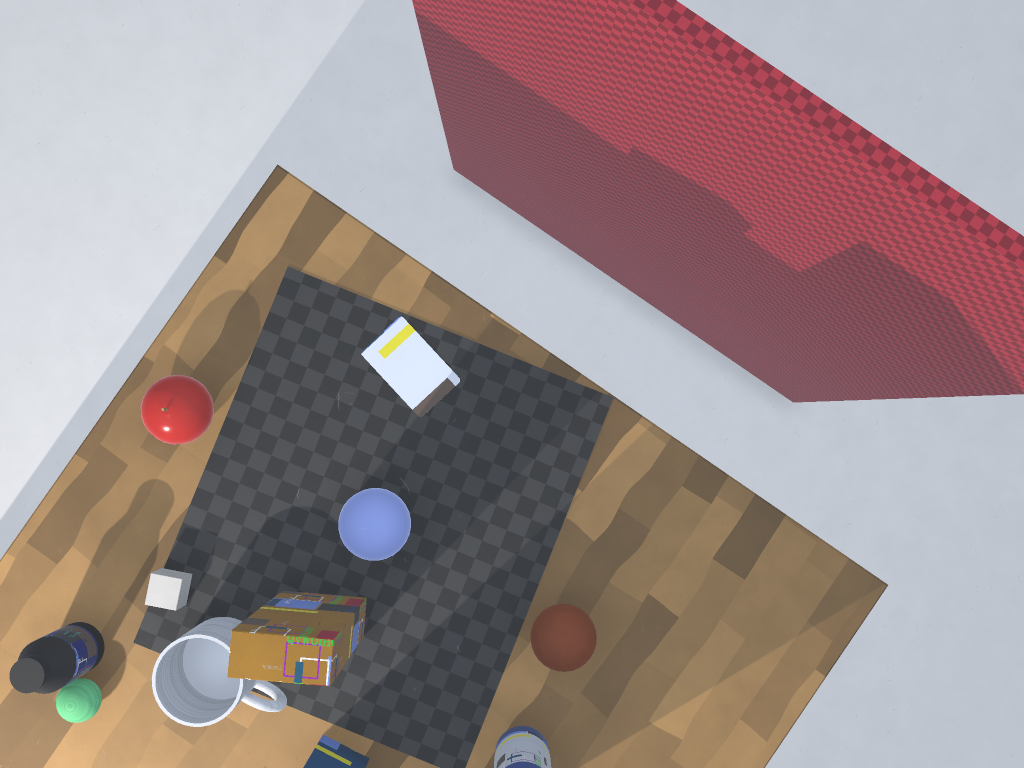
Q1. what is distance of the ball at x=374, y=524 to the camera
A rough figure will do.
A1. 0.90 m.

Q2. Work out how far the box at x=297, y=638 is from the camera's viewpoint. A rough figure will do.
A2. 0.79 m.

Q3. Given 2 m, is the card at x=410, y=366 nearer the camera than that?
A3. Yes.

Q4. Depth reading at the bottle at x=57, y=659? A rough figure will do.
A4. 0.88 m.

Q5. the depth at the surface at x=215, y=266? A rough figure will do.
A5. 0.97 m.

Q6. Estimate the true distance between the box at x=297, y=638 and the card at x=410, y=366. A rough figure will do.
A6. 0.29 m.

